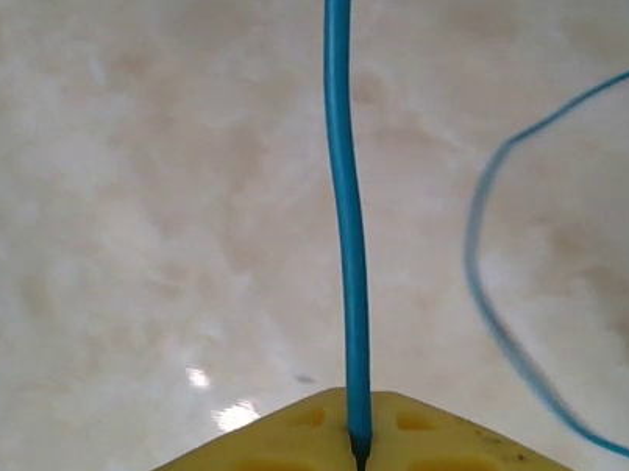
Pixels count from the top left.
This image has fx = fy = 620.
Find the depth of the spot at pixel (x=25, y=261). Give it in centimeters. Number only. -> 28.3
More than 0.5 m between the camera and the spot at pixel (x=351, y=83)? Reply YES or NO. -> NO
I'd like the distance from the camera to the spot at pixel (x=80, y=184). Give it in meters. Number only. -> 0.281
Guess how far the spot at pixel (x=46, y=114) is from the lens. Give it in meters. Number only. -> 0.298
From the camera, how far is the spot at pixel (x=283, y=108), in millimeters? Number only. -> 249
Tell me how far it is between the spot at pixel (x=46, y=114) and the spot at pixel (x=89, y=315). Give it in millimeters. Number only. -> 103
